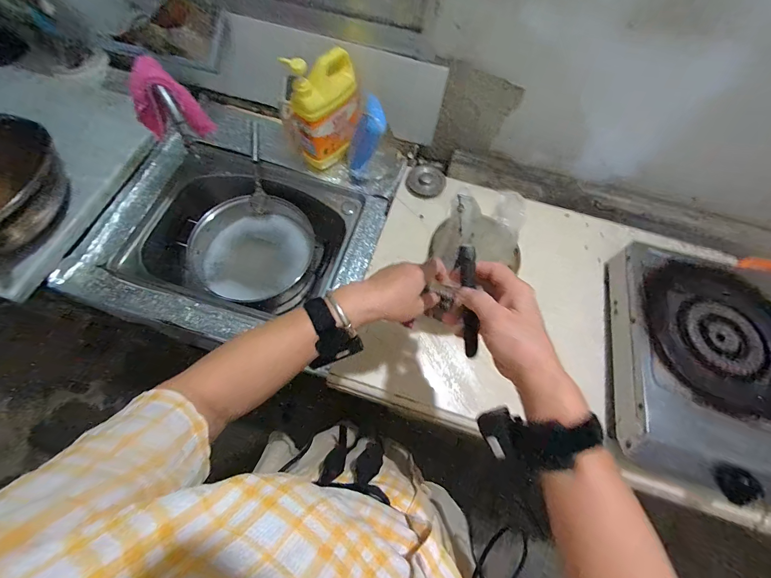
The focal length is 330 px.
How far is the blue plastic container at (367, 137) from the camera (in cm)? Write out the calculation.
Edges: (380, 102), (354, 179)
Physical size ~ 17.7 cm
Size in pixels = sqrt((380 - 354)**2 + (179 - 102)**2) = 81 px
Depth = focal length * physical size / size in pixels = 330 * 17.7 / 81 = 72.1 cm
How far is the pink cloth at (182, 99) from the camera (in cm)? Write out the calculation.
Edges: (136, 57), (212, 133)
Physical size ~ 18.8 cm
Size in pixels = sqrt((212 - 136)**2 + (133 - 57)**2) = 107 px
Depth = focal length * physical size / size in pixels = 330 * 18.8 / 107 = 58.0 cm
